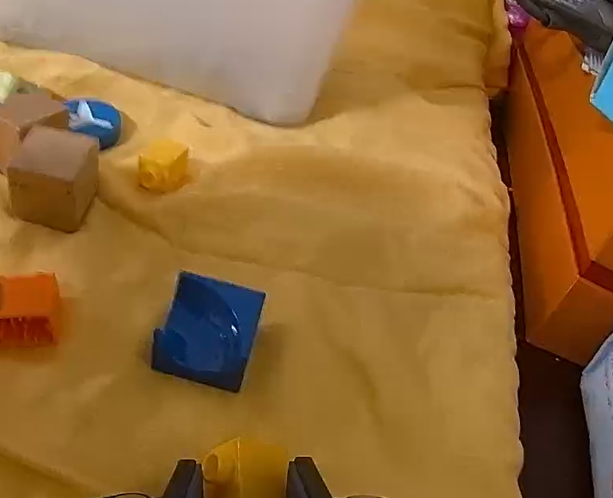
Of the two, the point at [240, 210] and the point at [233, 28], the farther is the point at [233, 28].
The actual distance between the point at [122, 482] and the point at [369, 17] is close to 36.3 cm.
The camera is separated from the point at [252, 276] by 22.3 cm.
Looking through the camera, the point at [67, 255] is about 20.9 cm away.
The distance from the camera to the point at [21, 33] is 31.2 cm.
